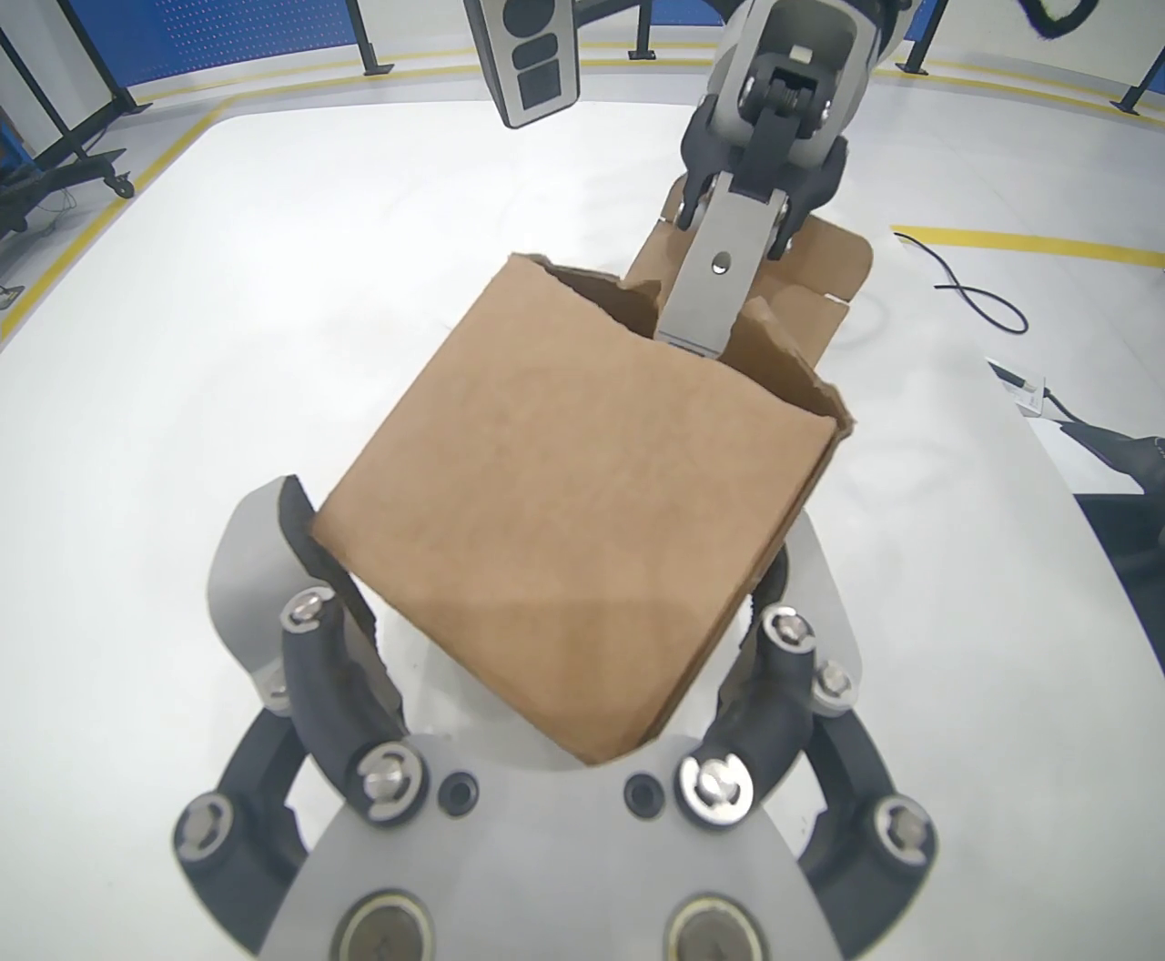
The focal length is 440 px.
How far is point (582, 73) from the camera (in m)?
2.092
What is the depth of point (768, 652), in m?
0.079
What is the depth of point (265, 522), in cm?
9.2
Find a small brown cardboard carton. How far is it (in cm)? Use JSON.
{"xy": [576, 495], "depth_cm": 9.7}
